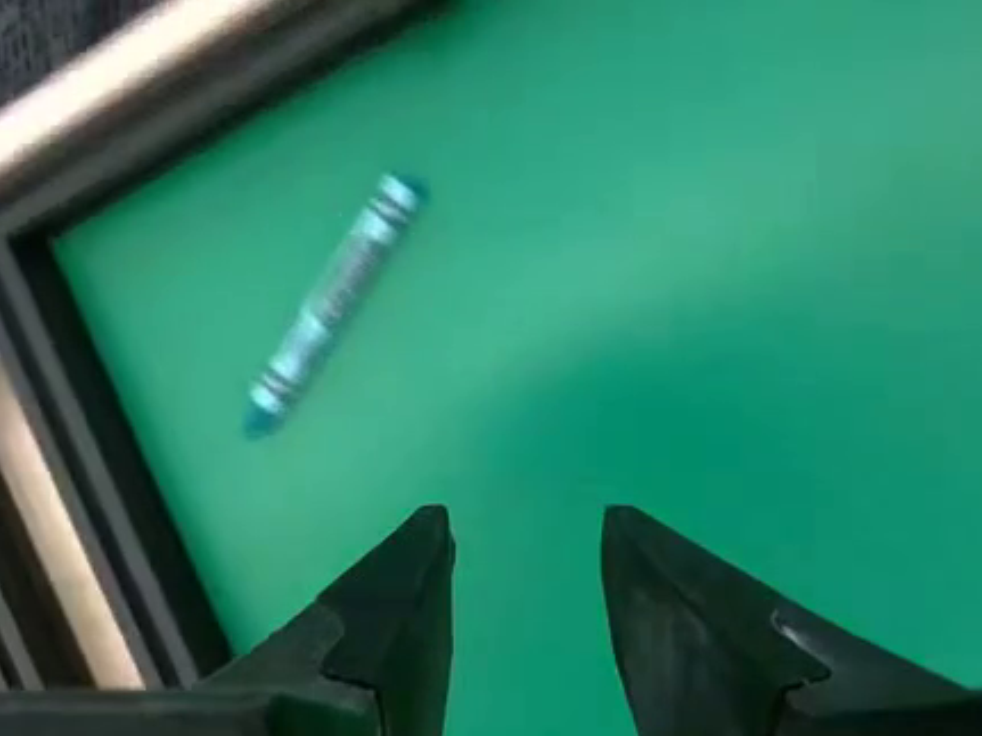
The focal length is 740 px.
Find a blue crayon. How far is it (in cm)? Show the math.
Pixel: (383, 222)
Opposite edges: (248, 434), (406, 184)
Size in the image = sqrt((406 - 248)^2 + (434 - 184)^2) = 296 px
Physical size ≈ 9.1 cm
Distance = focal length * physical size / size in the image = 740 * 9.1 / 296 = 22.8 cm
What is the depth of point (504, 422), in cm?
21.8
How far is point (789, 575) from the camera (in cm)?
20.5
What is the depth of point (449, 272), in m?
0.219
